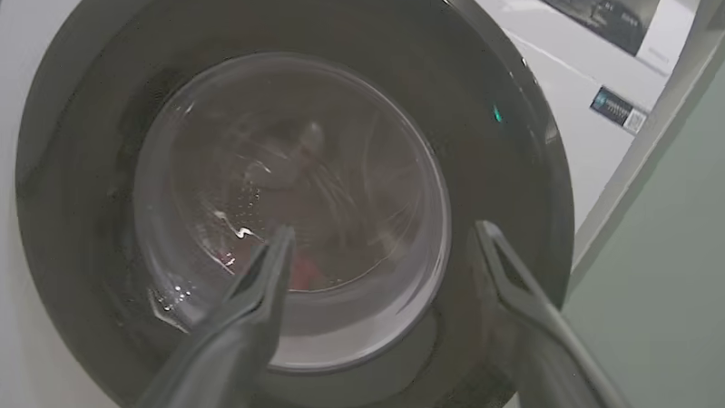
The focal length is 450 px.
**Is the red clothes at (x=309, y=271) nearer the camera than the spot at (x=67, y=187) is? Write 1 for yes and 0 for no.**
0

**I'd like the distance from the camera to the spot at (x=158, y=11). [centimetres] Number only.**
35.6

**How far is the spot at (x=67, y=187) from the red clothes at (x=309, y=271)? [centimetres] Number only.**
24.5

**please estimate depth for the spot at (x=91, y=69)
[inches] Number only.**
14.6

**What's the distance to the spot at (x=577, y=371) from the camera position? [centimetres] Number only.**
6.8

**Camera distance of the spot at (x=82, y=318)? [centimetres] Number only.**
44.6

